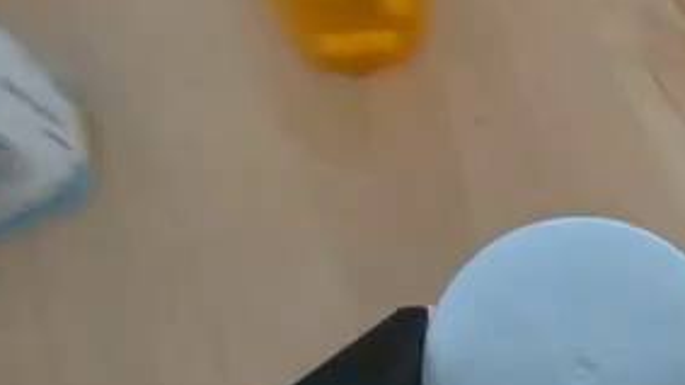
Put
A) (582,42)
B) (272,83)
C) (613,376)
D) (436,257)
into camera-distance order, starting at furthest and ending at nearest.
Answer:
(582,42) → (272,83) → (436,257) → (613,376)

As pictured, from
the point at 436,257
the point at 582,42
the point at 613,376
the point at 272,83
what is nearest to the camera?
the point at 613,376

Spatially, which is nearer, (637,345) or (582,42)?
(637,345)

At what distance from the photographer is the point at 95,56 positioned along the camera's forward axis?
0.21 meters

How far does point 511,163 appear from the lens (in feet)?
0.60

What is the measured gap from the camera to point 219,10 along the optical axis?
209 millimetres

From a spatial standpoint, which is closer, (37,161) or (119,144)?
(37,161)

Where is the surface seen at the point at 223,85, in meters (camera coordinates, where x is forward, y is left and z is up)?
(0.203, 0.028, 0.026)

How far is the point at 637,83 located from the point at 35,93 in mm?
246

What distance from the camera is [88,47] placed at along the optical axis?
8.38 inches

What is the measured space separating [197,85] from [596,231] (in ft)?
0.43

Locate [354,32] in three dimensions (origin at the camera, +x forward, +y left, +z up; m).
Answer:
(0.183, -0.004, 0.036)

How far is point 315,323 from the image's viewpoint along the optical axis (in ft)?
0.60

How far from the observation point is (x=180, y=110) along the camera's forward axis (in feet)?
0.67

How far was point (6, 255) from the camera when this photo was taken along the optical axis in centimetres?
20.0

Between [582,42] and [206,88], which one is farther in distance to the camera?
[582,42]

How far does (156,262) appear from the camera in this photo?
193 millimetres

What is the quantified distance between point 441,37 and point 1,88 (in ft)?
0.31

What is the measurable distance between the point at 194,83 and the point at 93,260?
1.89 inches

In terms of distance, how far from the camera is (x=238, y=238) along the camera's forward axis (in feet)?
0.63

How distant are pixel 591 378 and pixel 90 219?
14.0cm

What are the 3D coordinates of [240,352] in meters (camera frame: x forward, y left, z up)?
(0.183, 0.021, -0.036)

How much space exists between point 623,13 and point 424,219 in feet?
0.70
